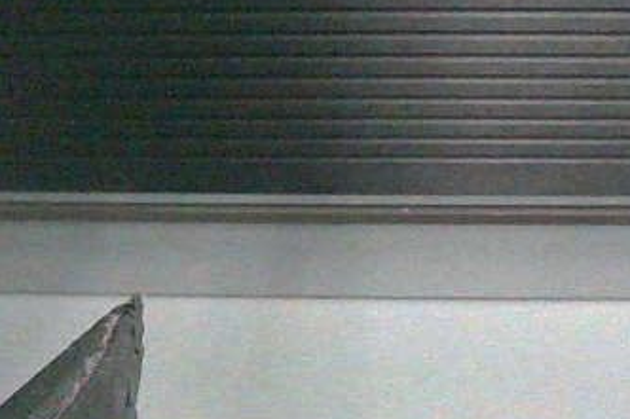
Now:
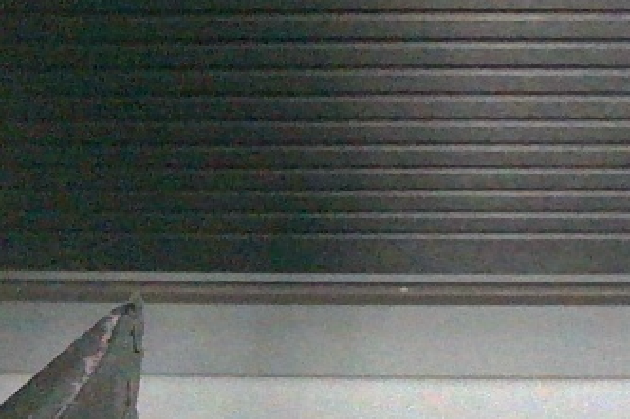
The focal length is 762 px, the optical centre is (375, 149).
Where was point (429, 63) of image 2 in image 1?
[426, 6]
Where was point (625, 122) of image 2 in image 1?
[593, 58]
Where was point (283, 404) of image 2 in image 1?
[298, 319]
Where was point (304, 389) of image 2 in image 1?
[316, 307]
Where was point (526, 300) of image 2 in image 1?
[510, 218]
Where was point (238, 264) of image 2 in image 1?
[261, 187]
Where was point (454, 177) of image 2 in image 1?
[448, 107]
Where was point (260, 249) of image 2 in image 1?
[281, 173]
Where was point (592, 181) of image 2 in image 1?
[566, 110]
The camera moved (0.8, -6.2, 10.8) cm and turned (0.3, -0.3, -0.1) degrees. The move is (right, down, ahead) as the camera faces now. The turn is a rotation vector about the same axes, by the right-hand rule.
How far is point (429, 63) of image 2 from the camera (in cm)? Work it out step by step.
Match in image 1: (426, 6)
Lens distortion: small
Corrected for the turn = (426, 6) rotated by (-0.3, 0.3, 0.1) degrees = (430, 10)
Shift in y = 10 − 63 = -53 px
Pixels from centre = 10 − 149 = -139 px
Depth = (focal length × move down − pixels from centre × move ahead) / shift = (762 × (-6.2) − (-139) × 10.8) / (-53) = (-4724.4 − (-1501.2)) / (-53) = -3223.2 / (-53) = 60.8 cm
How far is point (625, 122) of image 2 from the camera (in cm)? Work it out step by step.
Match in image 1: (593, 58)
Lens distortion: small
Corrected for the turn = (593, 58) rotated by (-0.3, 0.3, 0.1) degrees = (597, 62)
Shift in y = 62 − 122 = -60 px
Pixels from centre = 62 − 149 = -87 px
Depth = (focal length × move down − pixels from centre × move ahead) / shift = (762 × (-6.2) − (-87) × 10.8) / (-60) = (-4724.4 − (-939.6)) / (-60) = -3784.8 / (-60) = 63.1 cm
